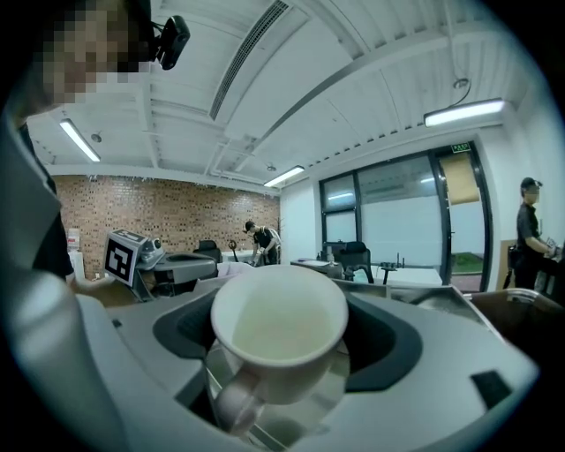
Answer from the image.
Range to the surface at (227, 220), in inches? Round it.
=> Roughly 128 in from the viewpoint.
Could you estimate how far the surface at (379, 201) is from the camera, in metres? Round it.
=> Maybe 2.39 m.
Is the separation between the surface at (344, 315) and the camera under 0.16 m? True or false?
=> True
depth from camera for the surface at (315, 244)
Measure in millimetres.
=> The depth is 3139 mm.
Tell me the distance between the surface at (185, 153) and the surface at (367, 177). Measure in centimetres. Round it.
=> Estimated: 393 cm.
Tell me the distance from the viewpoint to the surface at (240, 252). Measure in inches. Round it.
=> Its depth is about 124 in.
